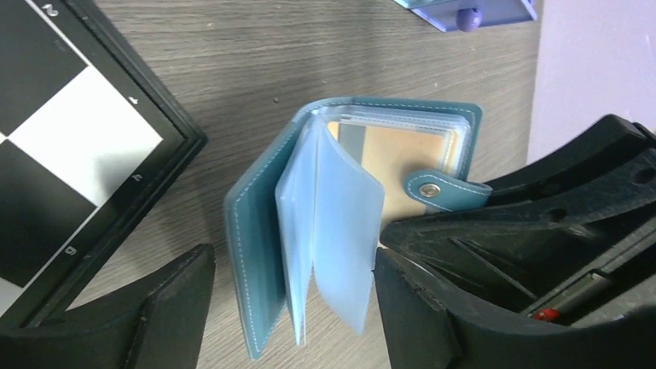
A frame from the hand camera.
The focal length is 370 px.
Question: Which side of the round metal snap do I nudge, left or right, so it ends up farther from the middle of the image?
Answer: left

Question: Suppose a toy car drives from the round metal snap straight to the photo's left side. Does it have to cross the middle of the photo?
Answer: yes

